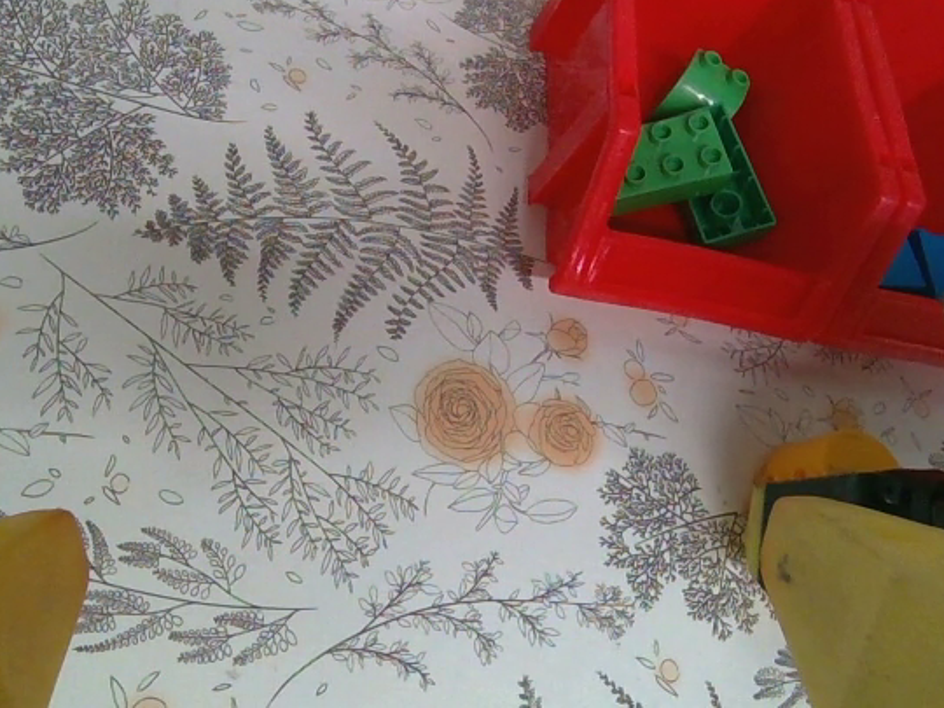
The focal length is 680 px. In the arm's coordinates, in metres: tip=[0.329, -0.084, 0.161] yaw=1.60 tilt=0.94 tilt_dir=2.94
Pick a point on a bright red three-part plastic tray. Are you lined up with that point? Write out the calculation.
Bright red three-part plastic tray: pixel (845, 39)
Where the gripper would land if lowered straight down: (288, 586)
Error right in the picture ≈ 0.209 m
Error up in the picture ≈ 0.208 m
Picture right, in the arm's axes = (cos(yaw), sin(yaw)) = (cos(1.60), sin(1.60)) = (-0.029, 1.000)
Picture up, in the arm's axes = (-sin(yaw), cos(yaw)) = (-1.000, -0.029)
Move = error right * picture right + error up * picture up = 0.209 * (-0.029, 1.000) + 0.208 * (-1.000, -0.029) = (-0.214, 0.203) m
New position = tip + move = (0.329, -0.084) + (-0.214, 0.203) = (0.115, 0.119) m
Distance to move = sqrt((-0.214)^2 + 0.203^2) = 0.295 m
Lined up (within 0.02 m)? 0.295 >= 0.02, so no
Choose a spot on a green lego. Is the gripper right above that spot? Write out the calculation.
Green lego: pixel (680, 161)
Where the gripper would land if lowered straight down: (288, 586)
Error right in the picture ≈ 0.147 m
Error up in the picture ≈ 0.162 m
Picture right, in the arm's axes = (cos(yaw), sin(yaw)) = (cos(1.60), sin(1.60)) = (-0.029, 1.000)
Picture up, in the arm's axes = (-sin(yaw), cos(yaw)) = (-1.000, -0.029)
Move = error right * picture right + error up * picture up = 0.147 * (-0.029, 1.000) + 0.162 * (-1.000, -0.029) = (-0.166, 0.142) m
New position = tip + move = (0.329, -0.084) + (-0.166, 0.142) = (0.163, 0.058) m
Distance to move = sqrt((-0.166)^2 + 0.142^2) = 0.218 m
Lined up (within 0.02 m)? 0.218 >= 0.02, so no
